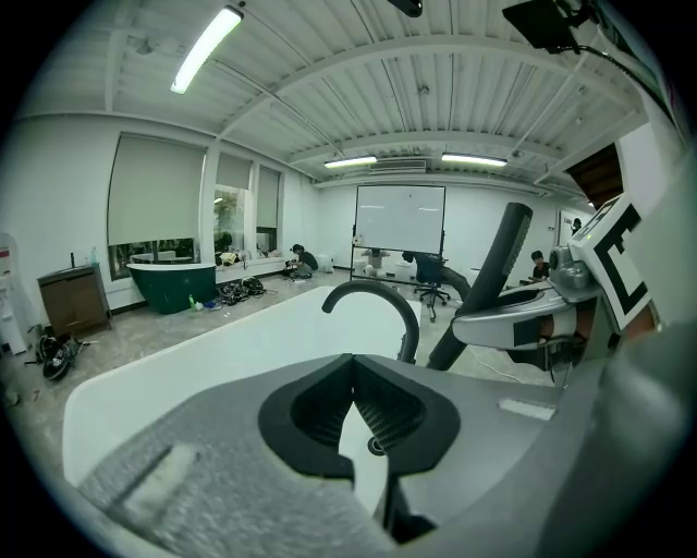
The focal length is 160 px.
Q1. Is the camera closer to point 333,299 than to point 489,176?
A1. yep

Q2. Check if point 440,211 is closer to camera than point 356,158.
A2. yep

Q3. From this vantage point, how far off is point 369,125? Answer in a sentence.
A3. The distance from the camera to point 369,125 comes out to 2.05 metres.

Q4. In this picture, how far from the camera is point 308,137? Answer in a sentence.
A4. The range from the camera to point 308,137 is 2.41 metres.

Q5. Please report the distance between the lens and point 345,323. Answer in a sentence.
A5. The z-distance from the camera to point 345,323 is 1.02 metres.

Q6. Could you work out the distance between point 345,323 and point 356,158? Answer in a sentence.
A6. The distance of point 345,323 from point 356,158 is about 2.99 metres.

